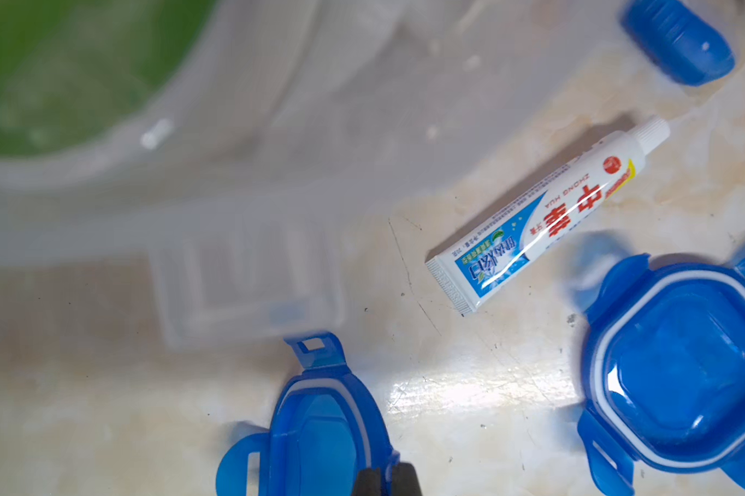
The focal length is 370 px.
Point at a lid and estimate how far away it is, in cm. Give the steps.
Location: (689, 347)
Edge pixels: (702, 264), (715, 466)
Apparent size = sqrt((715 - 702)^2 + (466 - 264)^2) = 202 px
True size ≈ 8.5 cm
Distance = focal length * true size / apparent size = 370 * 8.5 / 202 = 15.6 cm
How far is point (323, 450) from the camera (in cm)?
15.2
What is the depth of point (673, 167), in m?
0.157
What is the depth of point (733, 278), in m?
0.154
